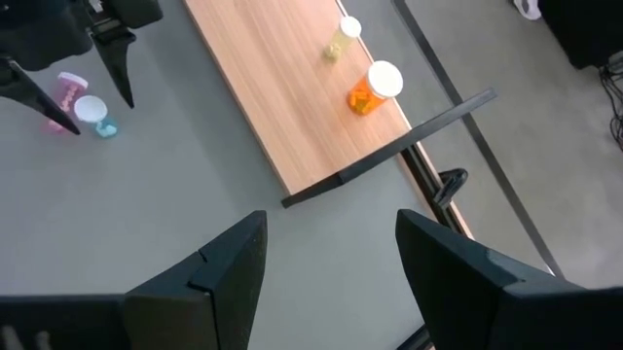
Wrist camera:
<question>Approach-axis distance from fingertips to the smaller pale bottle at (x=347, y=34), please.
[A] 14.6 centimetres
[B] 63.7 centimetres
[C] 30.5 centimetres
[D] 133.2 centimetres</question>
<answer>C</answer>
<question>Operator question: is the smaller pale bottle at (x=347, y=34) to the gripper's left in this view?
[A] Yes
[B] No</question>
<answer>B</answer>
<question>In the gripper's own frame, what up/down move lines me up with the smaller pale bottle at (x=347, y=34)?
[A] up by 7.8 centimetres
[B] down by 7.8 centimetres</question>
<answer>A</answer>
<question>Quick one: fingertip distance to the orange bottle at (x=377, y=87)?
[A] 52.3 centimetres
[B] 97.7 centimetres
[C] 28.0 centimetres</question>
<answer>C</answer>
